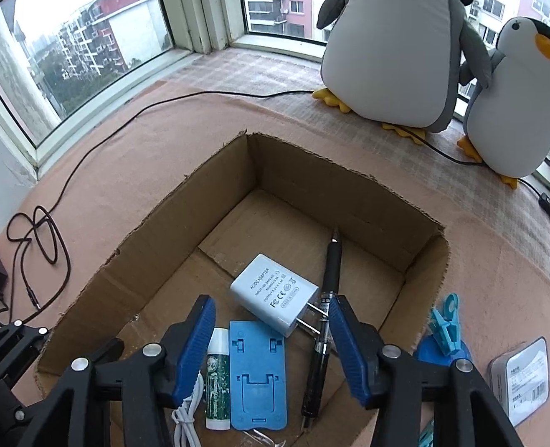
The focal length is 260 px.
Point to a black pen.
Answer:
(326, 315)

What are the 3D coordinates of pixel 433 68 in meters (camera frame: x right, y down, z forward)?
(0.165, -0.163, 0.195)

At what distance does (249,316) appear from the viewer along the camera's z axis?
17.6 centimetres

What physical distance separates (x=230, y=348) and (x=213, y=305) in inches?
2.55

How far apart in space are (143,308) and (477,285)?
29.0 centimetres

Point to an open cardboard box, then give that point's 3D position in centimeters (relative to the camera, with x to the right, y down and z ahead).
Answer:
(136, 236), at (-9.2, 0.8, 15.3)

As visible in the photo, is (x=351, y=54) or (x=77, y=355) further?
(x=351, y=54)

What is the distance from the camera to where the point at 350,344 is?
81 mm

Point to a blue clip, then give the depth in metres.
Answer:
(444, 328), 0.140 metres

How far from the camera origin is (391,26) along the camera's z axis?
0.184m

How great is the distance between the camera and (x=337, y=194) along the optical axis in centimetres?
18.0

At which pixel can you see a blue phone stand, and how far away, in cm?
(257, 379), 14.4 cm

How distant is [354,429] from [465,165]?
1.002ft

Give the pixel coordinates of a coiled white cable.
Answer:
(188, 433)

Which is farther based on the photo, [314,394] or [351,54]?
[351,54]

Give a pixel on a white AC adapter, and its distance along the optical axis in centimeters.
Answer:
(276, 293), 15.4 centimeters

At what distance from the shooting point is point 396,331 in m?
0.131

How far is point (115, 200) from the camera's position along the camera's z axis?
250 mm

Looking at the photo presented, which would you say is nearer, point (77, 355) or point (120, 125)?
point (77, 355)

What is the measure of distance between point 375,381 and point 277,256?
0.458ft

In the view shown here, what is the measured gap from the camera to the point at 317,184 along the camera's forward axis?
188 millimetres

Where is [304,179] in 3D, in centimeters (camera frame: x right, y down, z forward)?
(2.2, -3.3, 19.1)

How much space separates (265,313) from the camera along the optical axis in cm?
14.9
